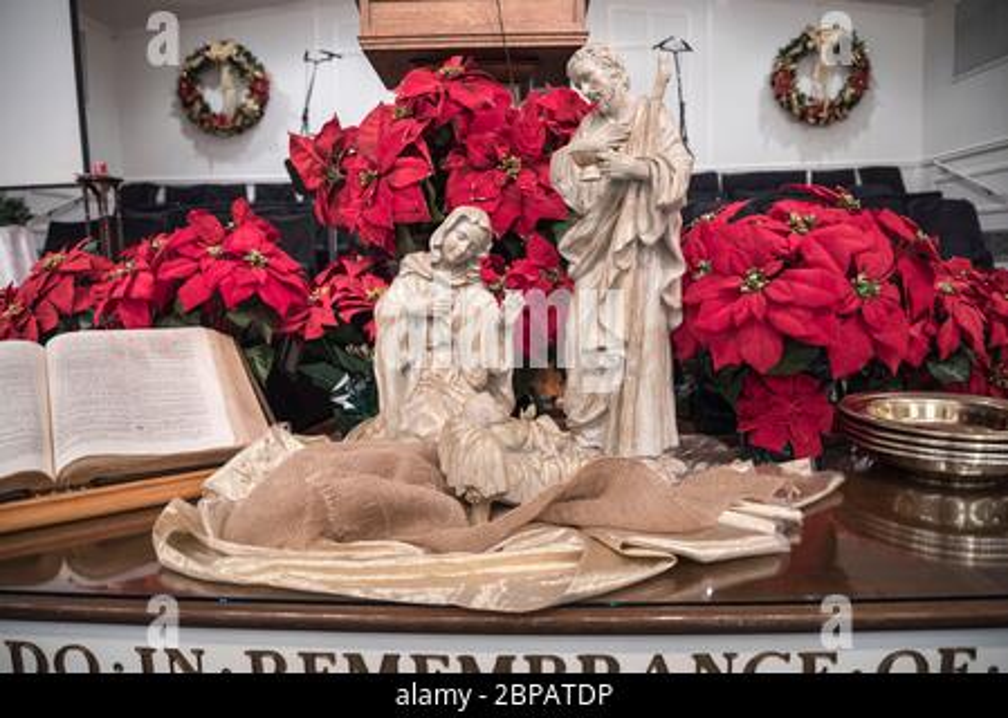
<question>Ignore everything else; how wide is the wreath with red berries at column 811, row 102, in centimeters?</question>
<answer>approx. 55 centimeters</answer>
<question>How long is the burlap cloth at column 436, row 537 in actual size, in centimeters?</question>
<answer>approx. 103 centimeters</answer>
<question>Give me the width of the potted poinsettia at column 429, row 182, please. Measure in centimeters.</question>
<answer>approx. 55 centimeters</answer>
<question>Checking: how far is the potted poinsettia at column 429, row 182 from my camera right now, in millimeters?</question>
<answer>approx. 1700 millimeters</answer>
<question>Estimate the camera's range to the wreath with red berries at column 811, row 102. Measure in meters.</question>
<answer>approx. 4.80 meters</answer>
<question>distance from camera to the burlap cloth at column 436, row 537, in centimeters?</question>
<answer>approx. 128 centimeters</answer>
